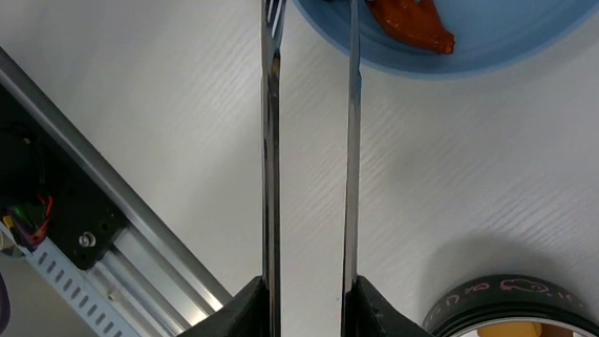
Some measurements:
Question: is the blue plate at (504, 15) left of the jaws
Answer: no

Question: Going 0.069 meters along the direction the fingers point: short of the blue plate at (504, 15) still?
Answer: yes

